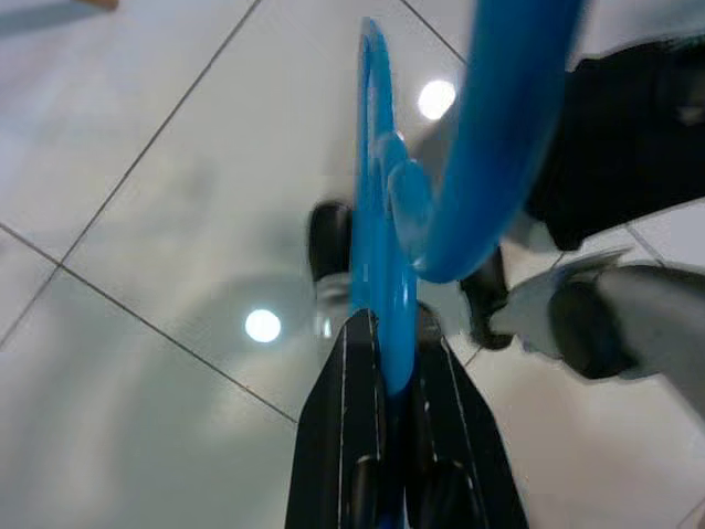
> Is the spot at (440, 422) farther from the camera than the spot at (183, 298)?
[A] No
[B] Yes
A
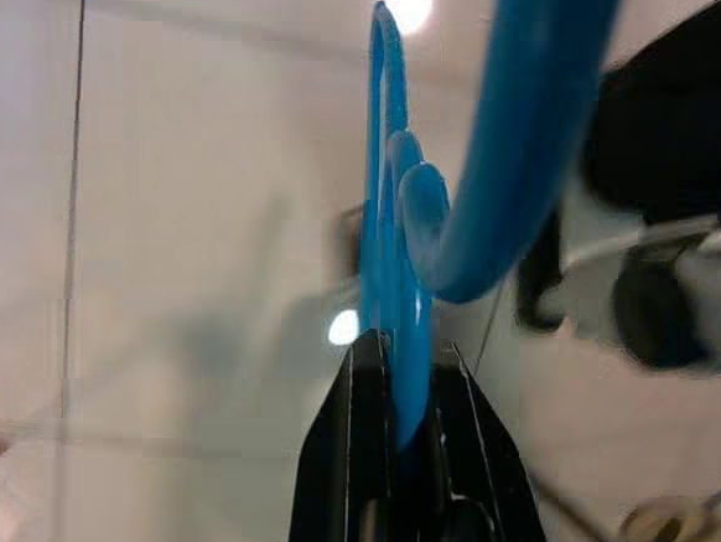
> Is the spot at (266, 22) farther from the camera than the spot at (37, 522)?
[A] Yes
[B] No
B
